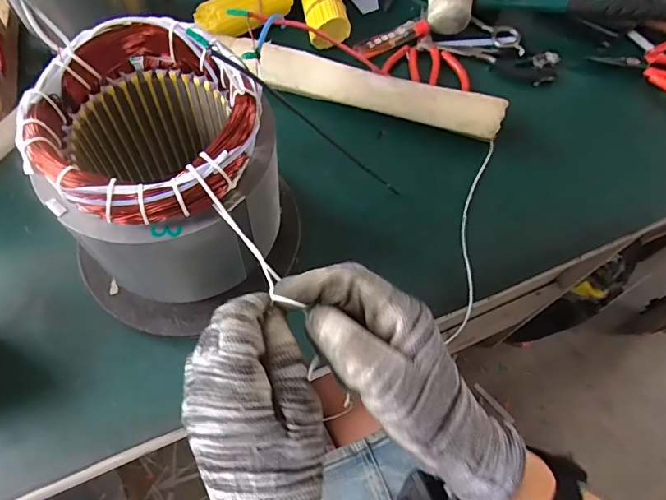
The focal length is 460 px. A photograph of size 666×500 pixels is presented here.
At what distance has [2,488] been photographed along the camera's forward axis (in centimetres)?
32.0

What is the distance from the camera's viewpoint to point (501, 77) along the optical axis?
522 millimetres

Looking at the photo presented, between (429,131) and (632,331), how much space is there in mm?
986

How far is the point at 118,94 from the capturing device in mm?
311

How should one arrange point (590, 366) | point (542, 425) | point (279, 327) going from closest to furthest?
point (279, 327) → point (542, 425) → point (590, 366)

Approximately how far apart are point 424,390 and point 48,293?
1.101 ft

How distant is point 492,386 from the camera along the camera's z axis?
105.3 centimetres

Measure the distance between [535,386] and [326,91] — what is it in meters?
0.870

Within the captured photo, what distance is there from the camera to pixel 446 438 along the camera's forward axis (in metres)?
0.233

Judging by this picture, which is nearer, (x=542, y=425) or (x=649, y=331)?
(x=542, y=425)

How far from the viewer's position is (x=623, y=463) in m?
0.989

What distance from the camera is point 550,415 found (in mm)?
1029

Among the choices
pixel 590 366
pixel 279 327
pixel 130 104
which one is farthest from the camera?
pixel 590 366

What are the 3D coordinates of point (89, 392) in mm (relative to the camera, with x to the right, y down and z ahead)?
(-201, 118, 362)

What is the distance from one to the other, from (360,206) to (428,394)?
241 mm

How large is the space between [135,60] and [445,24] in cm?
35.6

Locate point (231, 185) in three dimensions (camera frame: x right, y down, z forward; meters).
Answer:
(-0.062, -0.039, 0.270)

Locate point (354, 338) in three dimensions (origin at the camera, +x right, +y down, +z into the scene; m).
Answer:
(0.010, 0.045, 0.233)

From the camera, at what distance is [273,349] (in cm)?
23.0

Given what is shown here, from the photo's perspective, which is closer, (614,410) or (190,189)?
(190,189)

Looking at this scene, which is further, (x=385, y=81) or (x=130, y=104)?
(x=385, y=81)

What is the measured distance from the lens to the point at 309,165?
45.2cm
